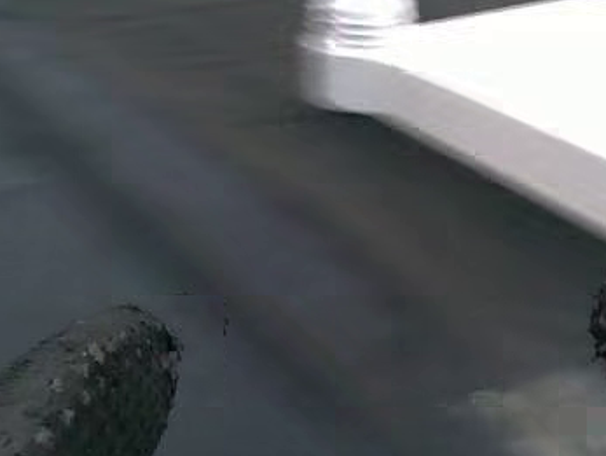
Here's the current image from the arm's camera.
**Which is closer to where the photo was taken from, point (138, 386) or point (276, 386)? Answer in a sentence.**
The nearer to the camera, of point (138, 386) and point (276, 386), is point (138, 386).

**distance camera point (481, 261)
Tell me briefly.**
Point (481, 261) appears at a camera distance of 319 millimetres.

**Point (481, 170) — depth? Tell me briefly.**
The photo places point (481, 170) at a depth of 388 millimetres.

